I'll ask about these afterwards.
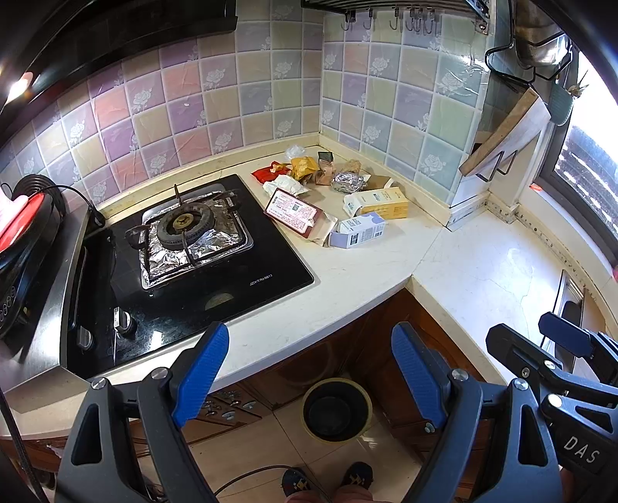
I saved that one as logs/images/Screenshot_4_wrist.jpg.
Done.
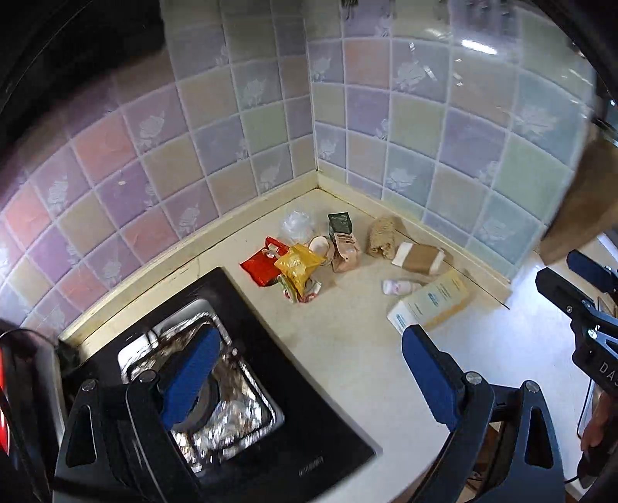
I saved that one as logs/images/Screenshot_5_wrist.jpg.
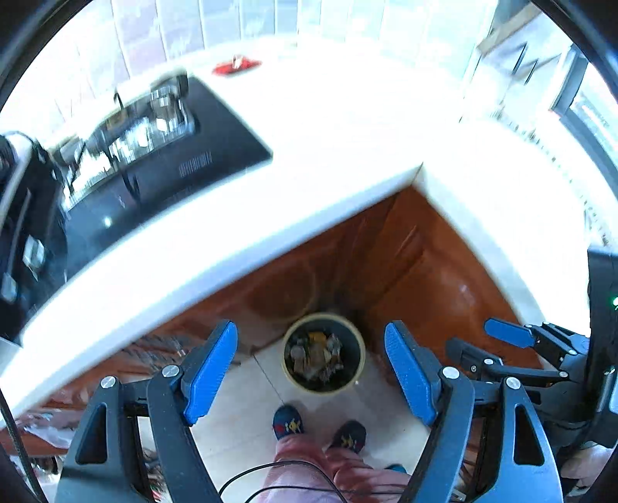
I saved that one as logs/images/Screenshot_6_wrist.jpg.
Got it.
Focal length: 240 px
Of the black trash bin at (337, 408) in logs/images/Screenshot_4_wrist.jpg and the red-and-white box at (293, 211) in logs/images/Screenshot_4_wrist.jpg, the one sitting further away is the black trash bin.
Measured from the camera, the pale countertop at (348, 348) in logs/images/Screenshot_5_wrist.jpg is 323 millimeters away.
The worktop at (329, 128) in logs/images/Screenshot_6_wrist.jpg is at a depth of 259 millimeters.
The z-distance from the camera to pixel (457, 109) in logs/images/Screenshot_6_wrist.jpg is 289 millimeters.
